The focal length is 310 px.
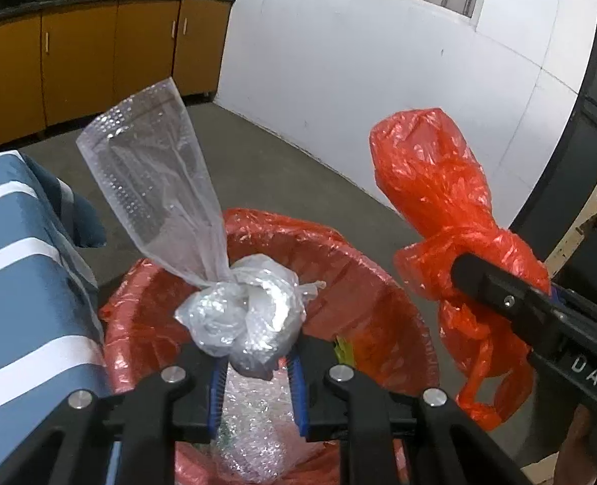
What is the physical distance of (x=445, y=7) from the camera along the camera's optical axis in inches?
35.17

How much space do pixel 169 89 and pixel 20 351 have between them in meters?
0.217

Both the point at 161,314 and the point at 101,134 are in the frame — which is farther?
the point at 161,314

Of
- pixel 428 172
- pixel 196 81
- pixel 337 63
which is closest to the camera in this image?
pixel 428 172

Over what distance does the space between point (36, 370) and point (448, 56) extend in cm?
142.9

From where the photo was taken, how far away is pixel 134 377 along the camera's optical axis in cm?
16.4

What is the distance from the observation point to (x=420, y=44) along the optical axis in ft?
3.368

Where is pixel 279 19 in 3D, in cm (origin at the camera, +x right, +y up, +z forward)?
(-6.3, 121.1, 136.4)

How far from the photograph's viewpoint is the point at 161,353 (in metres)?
0.226

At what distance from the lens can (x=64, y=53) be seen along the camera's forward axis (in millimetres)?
951

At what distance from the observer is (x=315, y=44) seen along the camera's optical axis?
132.0 centimetres

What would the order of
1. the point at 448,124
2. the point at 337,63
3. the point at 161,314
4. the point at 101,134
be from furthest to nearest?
the point at 337,63
the point at 161,314
the point at 448,124
the point at 101,134

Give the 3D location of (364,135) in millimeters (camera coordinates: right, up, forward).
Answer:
(321, 499, 1383)

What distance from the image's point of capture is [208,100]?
1.935m

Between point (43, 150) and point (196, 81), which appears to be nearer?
point (43, 150)

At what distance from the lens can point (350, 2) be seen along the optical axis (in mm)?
1109

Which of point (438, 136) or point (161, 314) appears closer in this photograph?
point (438, 136)

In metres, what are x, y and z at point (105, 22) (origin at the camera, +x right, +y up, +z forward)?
(-0.909, 1.112, 1.014)

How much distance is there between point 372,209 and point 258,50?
3.651ft

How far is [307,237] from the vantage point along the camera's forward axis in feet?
1.081

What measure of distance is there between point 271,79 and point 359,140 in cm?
64.0

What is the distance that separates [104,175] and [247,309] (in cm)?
5.7

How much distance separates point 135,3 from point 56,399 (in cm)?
174.9
